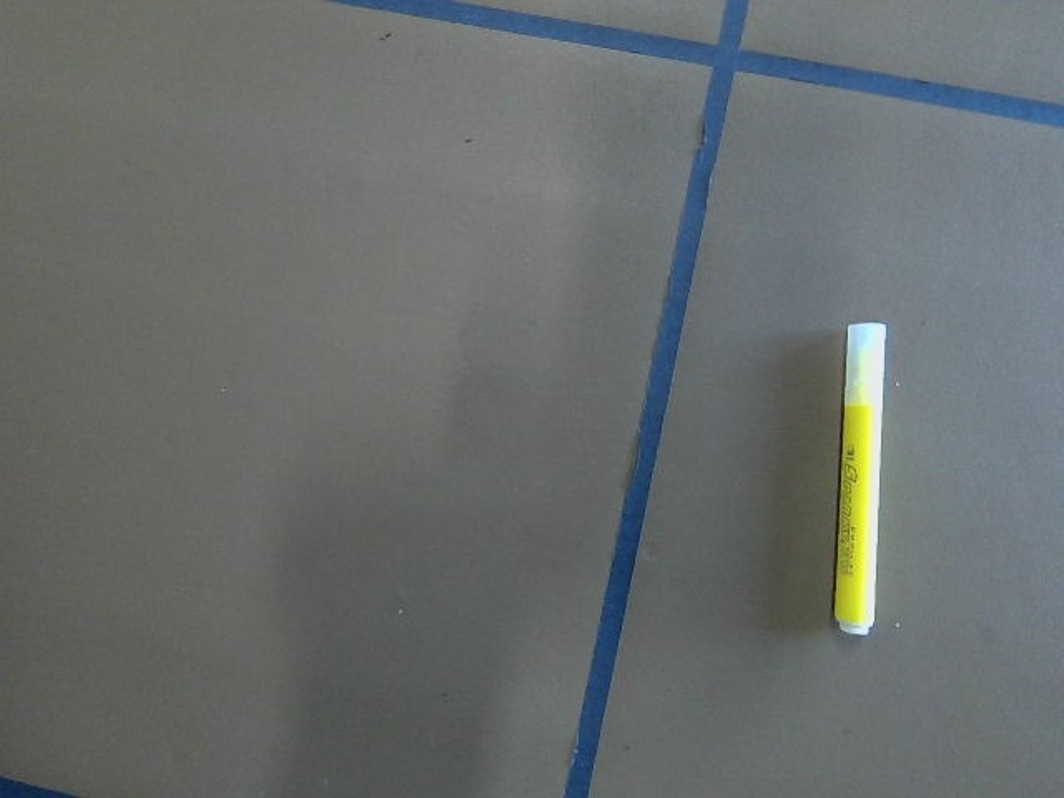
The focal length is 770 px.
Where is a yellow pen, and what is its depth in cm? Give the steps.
Position in the image: (866, 339)
Opposite edges: (853, 634), (865, 323)
Size in pixels = √((865 - 853)² + (634 - 323)²) = 311 px
Real size ≈ 13.4 cm
Distance = focal length × real size / size in pixels = 770 × 13.4 / 311 = 33.2 cm
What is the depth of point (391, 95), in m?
0.367
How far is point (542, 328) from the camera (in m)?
0.356
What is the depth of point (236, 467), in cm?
35.9
